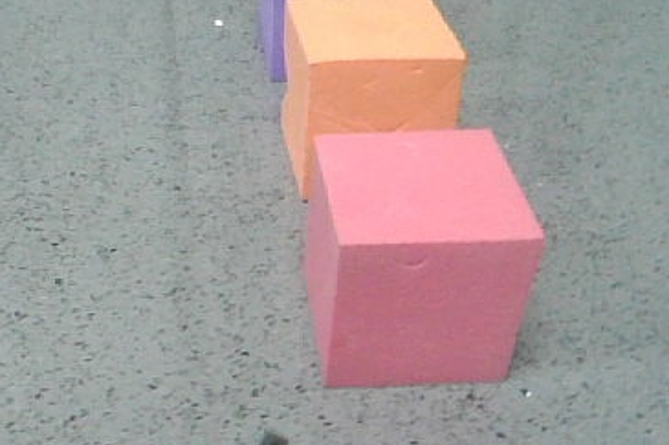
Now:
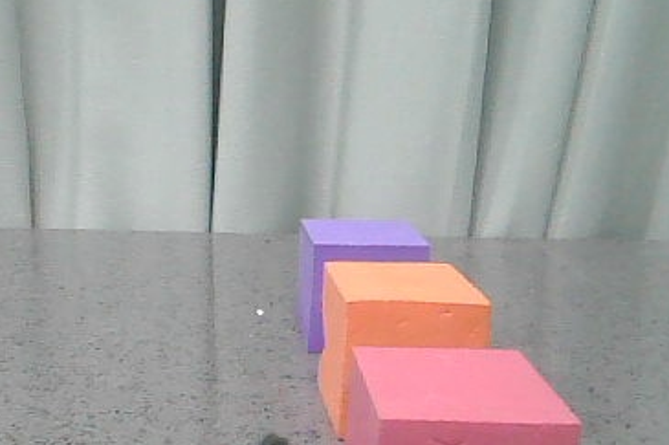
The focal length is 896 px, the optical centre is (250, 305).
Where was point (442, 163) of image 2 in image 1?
out of view
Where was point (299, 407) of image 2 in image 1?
[262, 159]
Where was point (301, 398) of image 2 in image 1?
[264, 146]
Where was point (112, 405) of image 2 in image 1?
[67, 165]
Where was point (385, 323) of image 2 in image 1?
[352, 83]
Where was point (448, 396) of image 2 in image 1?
[412, 205]
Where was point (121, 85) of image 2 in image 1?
out of view
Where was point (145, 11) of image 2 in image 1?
out of view
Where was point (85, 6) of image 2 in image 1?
out of view
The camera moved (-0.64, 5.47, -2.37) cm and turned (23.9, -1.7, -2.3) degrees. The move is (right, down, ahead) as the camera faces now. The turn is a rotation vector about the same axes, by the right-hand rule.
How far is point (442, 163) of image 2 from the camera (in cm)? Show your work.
Match in image 1: out of view, so can't triangulate
Depth ≈ 71.7 cm
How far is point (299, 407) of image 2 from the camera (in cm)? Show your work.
Match in image 1: (262, 159)
Lens distortion: small
With the camera's turn undone = (262, 159) rotated by (-23.9, 1.7, 2.3) degrees = (288, 540)
Shift in y = 540 - 407 = 133 px
Pixels from centre = 540 - 305 = 235 px
Depth = (focal length × move down - pixels from centre × move ahead) / shift = (896 × 5.47 - 235 × (-2.37)) / 133 = (4901.12 - (-556.95)) / 133 = 5458.07 / 133 = 41.0 cm
